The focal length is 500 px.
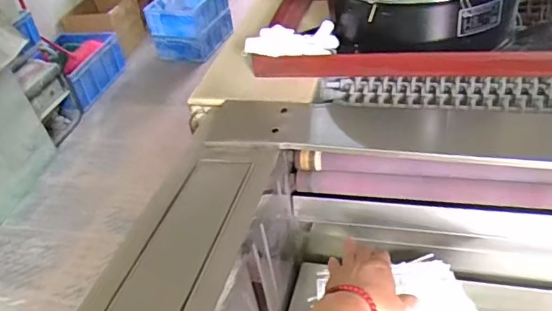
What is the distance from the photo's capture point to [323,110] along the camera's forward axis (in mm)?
842

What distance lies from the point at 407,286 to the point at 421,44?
39.6cm

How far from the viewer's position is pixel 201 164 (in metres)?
0.669

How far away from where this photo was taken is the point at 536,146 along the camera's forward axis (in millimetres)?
754

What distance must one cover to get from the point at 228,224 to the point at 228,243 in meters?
0.032

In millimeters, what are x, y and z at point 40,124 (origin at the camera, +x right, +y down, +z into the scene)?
(-1101, -145, 2332)

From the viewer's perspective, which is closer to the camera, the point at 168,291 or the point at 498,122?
the point at 168,291

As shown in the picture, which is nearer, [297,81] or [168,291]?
[168,291]

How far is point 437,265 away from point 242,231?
0.283 m

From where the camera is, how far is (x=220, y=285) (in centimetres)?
50.6

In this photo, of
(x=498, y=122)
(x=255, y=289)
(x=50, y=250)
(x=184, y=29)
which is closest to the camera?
(x=255, y=289)

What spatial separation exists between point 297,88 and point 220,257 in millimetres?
341

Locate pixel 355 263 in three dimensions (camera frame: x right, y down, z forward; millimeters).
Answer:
(92, 125, 580)

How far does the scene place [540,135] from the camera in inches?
29.58

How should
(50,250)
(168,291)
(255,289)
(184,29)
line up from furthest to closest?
(184,29) → (50,250) → (255,289) → (168,291)

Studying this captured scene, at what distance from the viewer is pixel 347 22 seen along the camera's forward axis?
2.682 feet

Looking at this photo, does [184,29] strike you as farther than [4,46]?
Yes

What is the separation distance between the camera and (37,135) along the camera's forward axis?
7.479ft

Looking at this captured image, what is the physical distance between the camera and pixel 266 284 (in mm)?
638

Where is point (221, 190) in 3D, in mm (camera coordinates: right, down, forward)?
(-70, 44, 635)

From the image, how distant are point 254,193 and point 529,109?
18.03 inches

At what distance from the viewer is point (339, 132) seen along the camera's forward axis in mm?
842

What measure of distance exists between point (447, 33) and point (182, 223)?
1.696ft
